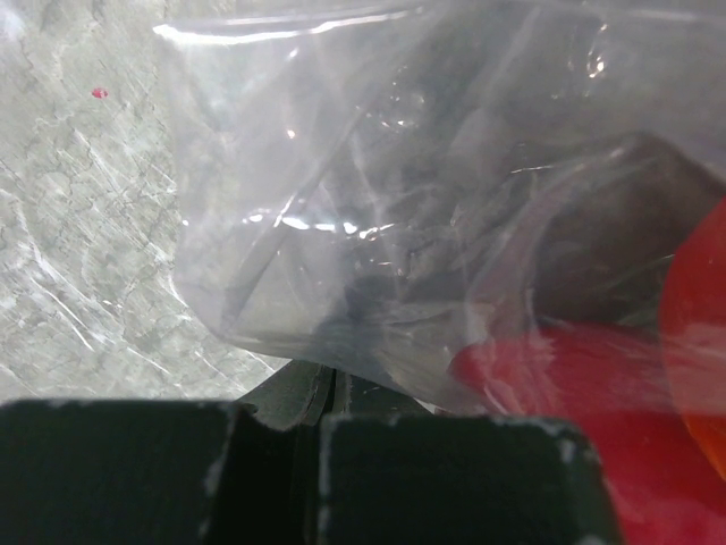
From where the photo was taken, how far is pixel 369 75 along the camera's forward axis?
9.5 cm

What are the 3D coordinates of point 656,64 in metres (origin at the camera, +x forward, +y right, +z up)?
(0.084, 0.057, 0.041)

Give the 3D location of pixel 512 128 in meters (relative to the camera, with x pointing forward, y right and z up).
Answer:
(0.097, 0.033, 0.032)

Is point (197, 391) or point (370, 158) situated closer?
point (370, 158)

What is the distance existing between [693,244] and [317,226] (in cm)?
9.4

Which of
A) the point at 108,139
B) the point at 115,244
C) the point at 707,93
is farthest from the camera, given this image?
the point at 115,244

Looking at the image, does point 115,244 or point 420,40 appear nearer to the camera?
point 420,40

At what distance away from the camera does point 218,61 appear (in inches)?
3.88

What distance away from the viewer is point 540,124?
0.314ft

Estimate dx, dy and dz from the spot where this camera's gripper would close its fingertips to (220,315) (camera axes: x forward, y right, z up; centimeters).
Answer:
(1.0, -4.5, 0.3)

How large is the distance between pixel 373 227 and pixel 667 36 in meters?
0.07

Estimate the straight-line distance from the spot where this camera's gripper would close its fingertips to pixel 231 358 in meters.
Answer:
0.06

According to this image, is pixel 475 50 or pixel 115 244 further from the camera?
pixel 115 244

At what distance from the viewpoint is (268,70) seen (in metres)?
0.10

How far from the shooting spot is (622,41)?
8.3cm

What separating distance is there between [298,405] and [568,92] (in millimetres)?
82

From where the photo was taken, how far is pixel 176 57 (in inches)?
3.91

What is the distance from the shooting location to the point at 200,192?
0.406ft

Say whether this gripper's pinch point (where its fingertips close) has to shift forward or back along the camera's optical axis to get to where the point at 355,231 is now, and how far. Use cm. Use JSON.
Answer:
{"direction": "back", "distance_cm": 2.6}

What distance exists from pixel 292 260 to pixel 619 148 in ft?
0.29

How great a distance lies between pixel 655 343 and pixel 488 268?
0.155ft

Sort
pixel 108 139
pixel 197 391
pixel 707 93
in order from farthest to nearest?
1. pixel 197 391
2. pixel 108 139
3. pixel 707 93

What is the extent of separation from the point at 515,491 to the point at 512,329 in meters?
0.11

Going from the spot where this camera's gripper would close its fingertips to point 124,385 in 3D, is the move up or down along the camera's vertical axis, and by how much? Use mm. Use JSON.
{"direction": "down", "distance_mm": 34}

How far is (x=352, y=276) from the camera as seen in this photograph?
0.14 metres

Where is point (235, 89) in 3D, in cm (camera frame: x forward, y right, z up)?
(10.2, -2.9, 4.3)

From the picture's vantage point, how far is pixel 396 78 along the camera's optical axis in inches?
3.73
